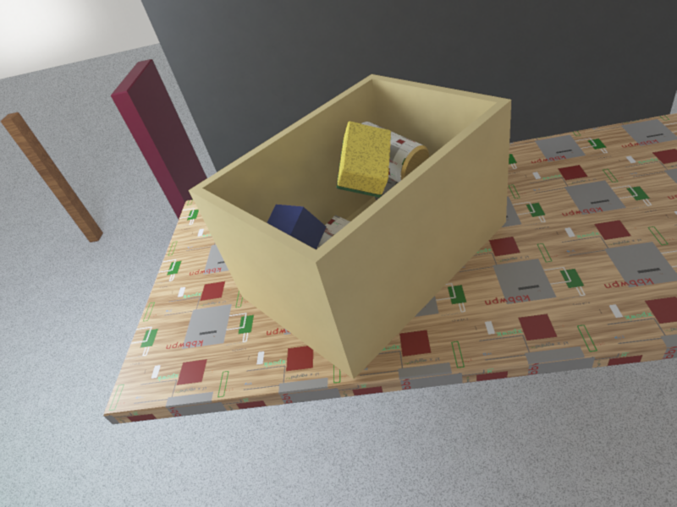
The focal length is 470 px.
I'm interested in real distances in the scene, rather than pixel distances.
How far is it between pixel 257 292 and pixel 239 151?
0.660 metres

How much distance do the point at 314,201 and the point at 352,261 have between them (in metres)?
0.300

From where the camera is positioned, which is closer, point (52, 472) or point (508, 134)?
point (508, 134)

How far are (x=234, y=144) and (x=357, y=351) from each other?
2.678 feet

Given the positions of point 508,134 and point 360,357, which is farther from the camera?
point 508,134

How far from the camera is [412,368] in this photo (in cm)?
62.7

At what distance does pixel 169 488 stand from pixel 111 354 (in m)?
0.642

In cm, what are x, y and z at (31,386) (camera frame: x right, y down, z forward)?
(-113.0, 49.1, 174.4)

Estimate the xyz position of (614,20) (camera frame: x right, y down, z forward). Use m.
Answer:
(0.614, -0.518, 1.053)

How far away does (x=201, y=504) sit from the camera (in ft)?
4.260

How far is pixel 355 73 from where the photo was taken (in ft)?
3.692

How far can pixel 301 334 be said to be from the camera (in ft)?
2.223

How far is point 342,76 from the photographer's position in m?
1.130

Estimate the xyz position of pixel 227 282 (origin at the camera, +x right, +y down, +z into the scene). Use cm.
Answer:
(-19.4, 5.1, 82.7)

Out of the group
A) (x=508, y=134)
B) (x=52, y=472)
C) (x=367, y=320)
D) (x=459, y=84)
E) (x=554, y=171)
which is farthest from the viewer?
(x=52, y=472)

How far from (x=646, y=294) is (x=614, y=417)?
0.781m

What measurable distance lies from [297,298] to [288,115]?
2.386 ft

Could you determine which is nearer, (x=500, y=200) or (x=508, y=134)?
(x=508, y=134)

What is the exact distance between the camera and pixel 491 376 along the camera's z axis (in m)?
0.618

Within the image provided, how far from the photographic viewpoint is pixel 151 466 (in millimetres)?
1411

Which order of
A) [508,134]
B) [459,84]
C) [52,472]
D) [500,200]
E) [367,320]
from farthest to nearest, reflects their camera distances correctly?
1. [52,472]
2. [459,84]
3. [500,200]
4. [508,134]
5. [367,320]

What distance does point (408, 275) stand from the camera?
0.633 m

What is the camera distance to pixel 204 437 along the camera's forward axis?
144.7 centimetres
